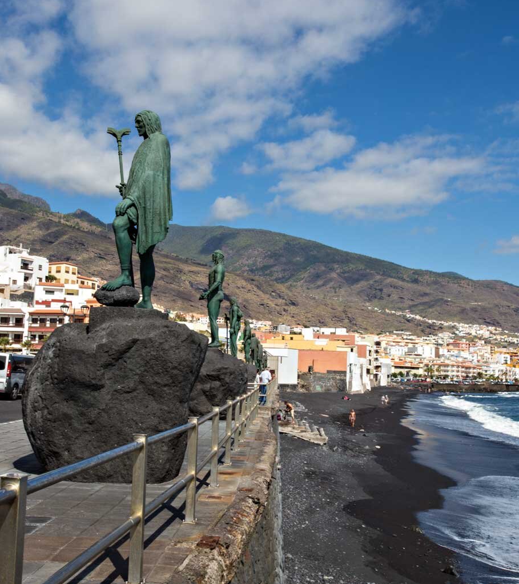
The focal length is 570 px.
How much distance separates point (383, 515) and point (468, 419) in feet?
120

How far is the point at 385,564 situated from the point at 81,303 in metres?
55.3

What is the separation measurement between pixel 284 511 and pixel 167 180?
8448 millimetres

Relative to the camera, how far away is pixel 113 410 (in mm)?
4893

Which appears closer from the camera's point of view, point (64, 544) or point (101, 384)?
point (64, 544)

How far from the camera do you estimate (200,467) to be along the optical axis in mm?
4536

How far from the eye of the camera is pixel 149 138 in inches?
259

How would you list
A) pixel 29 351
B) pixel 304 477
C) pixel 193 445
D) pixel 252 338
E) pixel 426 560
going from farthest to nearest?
pixel 29 351 → pixel 252 338 → pixel 304 477 → pixel 426 560 → pixel 193 445

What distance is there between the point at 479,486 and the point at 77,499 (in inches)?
639

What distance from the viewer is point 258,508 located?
4.58m

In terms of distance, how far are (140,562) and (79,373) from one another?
8.00 ft

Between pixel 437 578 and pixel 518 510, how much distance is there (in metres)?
6.35

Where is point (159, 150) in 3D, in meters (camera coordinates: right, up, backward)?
(-1.13, 1.59, -6.42)

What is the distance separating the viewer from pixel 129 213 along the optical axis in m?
6.15

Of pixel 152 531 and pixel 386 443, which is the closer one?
pixel 152 531

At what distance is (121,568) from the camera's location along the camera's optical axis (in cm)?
292

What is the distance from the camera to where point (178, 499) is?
456cm

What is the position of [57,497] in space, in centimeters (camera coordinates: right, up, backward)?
(-151, -154, -425)

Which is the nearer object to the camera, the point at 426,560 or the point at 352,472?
the point at 426,560

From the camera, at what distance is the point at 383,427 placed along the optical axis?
3465 centimetres

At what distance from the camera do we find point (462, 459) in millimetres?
23259

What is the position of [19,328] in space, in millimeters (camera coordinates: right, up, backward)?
(-22298, -3366, -52776)

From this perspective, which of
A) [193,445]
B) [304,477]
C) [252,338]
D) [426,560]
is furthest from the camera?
[252,338]
